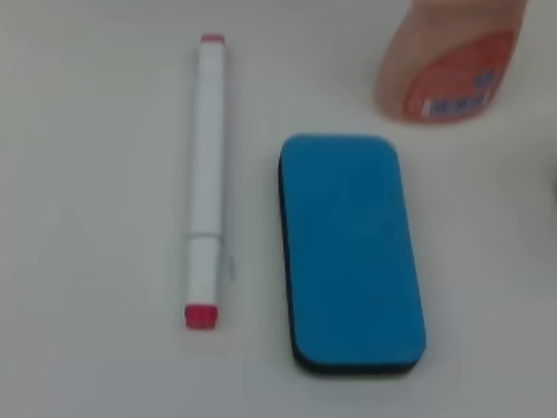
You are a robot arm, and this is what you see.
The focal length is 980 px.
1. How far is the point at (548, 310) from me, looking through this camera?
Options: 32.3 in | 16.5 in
16.5 in
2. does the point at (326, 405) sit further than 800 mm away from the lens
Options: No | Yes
No
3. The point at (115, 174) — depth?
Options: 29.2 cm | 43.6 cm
43.6 cm
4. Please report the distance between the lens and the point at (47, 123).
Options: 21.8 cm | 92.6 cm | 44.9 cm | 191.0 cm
44.9 cm
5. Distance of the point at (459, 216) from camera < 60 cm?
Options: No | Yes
Yes
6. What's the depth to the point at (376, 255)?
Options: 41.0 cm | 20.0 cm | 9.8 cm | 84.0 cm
41.0 cm
